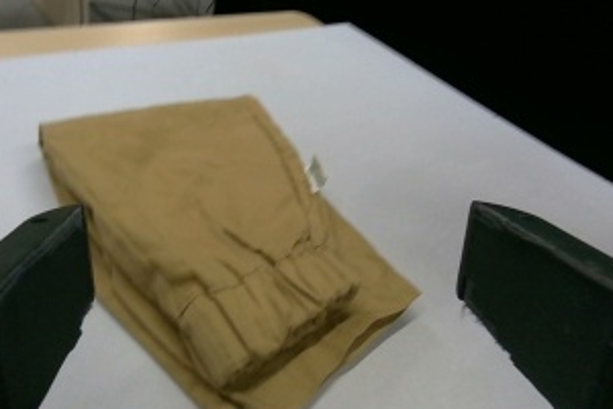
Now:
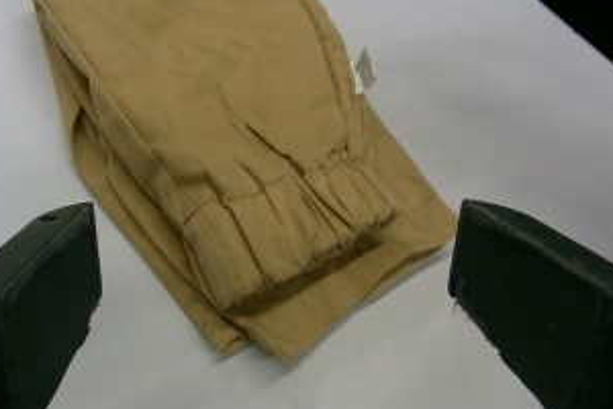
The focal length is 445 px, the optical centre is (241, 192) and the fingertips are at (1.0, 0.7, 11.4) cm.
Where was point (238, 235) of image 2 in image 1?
[225, 321]
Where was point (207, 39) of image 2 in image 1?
[184, 164]
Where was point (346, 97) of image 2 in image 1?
[305, 196]
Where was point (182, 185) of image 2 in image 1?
[175, 285]
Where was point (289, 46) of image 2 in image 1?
[252, 160]
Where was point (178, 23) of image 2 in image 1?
[160, 154]
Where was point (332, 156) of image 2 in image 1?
[297, 246]
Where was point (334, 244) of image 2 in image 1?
[306, 319]
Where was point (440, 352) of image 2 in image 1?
[417, 407]
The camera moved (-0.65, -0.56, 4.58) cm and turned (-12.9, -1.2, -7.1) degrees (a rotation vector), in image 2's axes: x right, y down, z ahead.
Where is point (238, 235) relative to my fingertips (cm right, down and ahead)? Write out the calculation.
Match in image 1: (225, 321)
Lens distortion: small
Corrected for the turn = (225, 321) rotated by (12.9, 1.2, 7.1) degrees = (226, 215)
Shift in y = 215 − 235 = -20 px
Pixels from centre = 215 − 192 = 23 px
Depth = (focal length × move down − pixels from centre × move ahead) ÷ shift = (445 × (-0.56) − 23 × 4.58) ÷ (-20) = (-249.2 − 105.34) ÷ (-20) = -354.54 ÷ (-20) = 17.7 cm
Right of the camera = (x − centre x) × depth ÷ focal length = (238 − 241) × 17.7 ÷ 445 = -0.1 cm
Down from the camera = (y − centre y) × depth ÷ focal length = (235 − 192) × 17.7 ÷ 445 = 1.7 cm
From the fingertips = (right, down, depth) − fingertips = (-0.1, 1.7, 17.7) − (1.0, 0.7, 11.4) = (-1.1, 1.0, 6.3) cm
Between the fingers? no
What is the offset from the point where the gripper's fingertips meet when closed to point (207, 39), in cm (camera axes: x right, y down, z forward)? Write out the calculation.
Match in image 1: (184, 164)
Lens distortion: small
Corrected for the turn = (184, 164) rotated by (12.9, 1.2, 7.1) degrees = (202, 54)
Shift in y = 54 − 39 = 15 px
Pixels from centre = 54 − 192 = -138 px
Depth = (focal length × move down − pixels from centre × move ahead) ÷ shift = (445 × (-0.56) − (-138) × 4.58) ÷ 15 = (-249.2 − (-632.04)) ÷ 15 = 382.84 ÷ 15 = 25.5 cm
Right of the camera = (x − centre x) × depth ÷ focal length = (207 − 241) × 25.5 ÷ 445 = -1.9 cm
Down from the camera = (y − centre y) × depth ÷ focal length = (39 − 192) × 25.5 ÷ 445 = -8.8 cm
From the fingertips = (right, down, depth) − fingertips = (-1.9, -8.8, 25.5) − (1.0, 0.7, 11.4) = (-2.9, -9.5, 14.1) cm
Between the fingers? no
